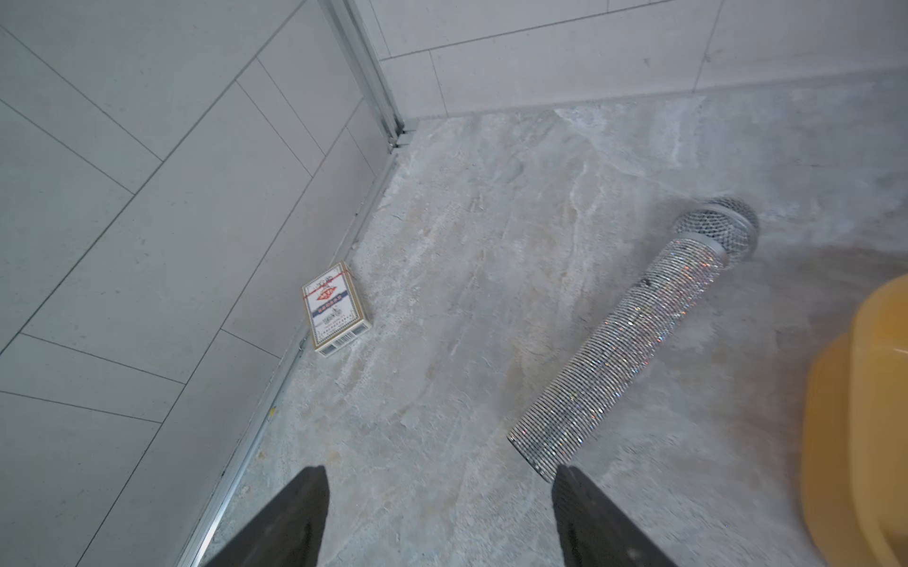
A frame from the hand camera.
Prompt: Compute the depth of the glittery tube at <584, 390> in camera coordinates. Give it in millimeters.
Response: Roughly 204 millimeters from the viewpoint.

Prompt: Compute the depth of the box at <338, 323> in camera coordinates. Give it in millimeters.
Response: Roughly 316 millimeters from the viewpoint.

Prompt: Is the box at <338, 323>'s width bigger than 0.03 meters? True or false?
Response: True.

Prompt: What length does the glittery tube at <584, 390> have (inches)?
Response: That's around 7.1 inches.

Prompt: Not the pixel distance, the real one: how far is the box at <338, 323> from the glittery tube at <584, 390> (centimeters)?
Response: About 22.7 centimeters, straight-line.

